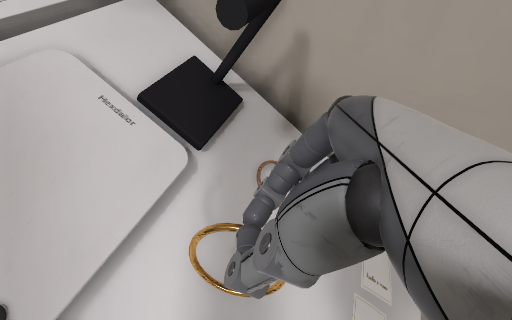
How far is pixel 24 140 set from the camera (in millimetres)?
233

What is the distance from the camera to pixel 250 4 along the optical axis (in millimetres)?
200

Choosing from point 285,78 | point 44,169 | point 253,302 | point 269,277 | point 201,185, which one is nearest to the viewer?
point 269,277

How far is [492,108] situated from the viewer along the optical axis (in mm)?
378

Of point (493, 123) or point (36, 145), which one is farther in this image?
point (493, 123)

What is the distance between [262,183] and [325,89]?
0.993 feet

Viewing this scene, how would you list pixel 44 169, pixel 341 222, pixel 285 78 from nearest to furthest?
pixel 341 222, pixel 44 169, pixel 285 78

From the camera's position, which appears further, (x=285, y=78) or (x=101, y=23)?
(x=285, y=78)

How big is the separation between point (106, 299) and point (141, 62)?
262 mm

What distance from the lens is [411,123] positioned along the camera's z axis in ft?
0.285

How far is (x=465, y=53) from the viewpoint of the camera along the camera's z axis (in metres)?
0.353

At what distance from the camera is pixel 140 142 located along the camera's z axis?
0.949 feet

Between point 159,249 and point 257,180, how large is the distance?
0.485ft

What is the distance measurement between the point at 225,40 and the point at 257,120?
0.443ft

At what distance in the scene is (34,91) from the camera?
0.255 m

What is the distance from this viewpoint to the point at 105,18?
1.194 ft

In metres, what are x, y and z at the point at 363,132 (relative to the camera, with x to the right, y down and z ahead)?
(0.035, -0.009, 0.097)

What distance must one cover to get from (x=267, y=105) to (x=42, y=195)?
0.322 meters

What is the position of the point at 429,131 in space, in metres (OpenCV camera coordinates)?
(0.046, -0.008, 0.080)

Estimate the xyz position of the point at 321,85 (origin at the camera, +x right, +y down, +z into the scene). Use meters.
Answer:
(0.097, -0.110, 0.444)

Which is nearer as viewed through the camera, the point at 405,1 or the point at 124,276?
the point at 124,276

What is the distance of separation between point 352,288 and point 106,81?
382mm

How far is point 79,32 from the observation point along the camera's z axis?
13.09 inches
